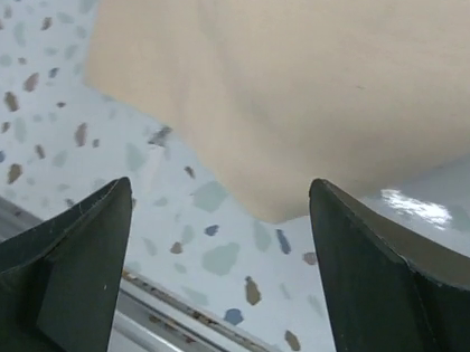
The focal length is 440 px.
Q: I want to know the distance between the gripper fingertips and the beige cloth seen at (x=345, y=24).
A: About 3.3 inches straight-line.
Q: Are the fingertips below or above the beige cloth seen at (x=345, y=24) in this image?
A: The fingertips appear below the beige cloth seen at (x=345, y=24) in the image.
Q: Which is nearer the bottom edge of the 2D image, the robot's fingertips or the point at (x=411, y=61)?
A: The robot's fingertips are closer to the bottom edge than the point at (x=411, y=61).
